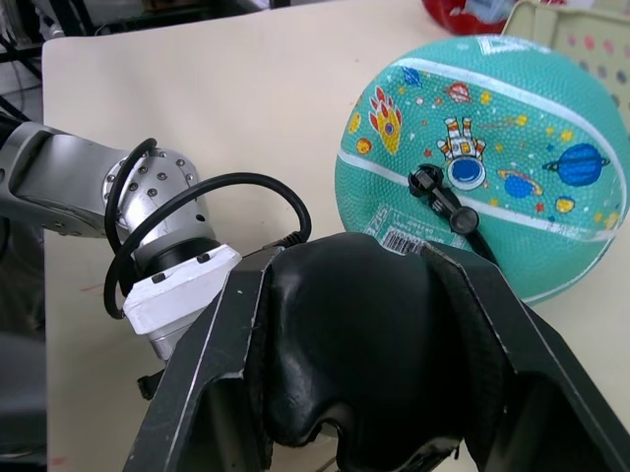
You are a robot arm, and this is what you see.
- How far is it from the small black fitting near [433, 187] over to the spot at pixel [564, 49]? Reply in plain English.
- Roughly 0.32 m.
- Which one is deeper in the image, the spot at pixel [502, 299] or the small black fitting near [433, 187]? Reply in plain English.
- The small black fitting near [433, 187] is deeper.
- Please report the distance between the lens and the spot at pixel [353, 126]. Reply in plain English.
- It's about 0.23 m away.
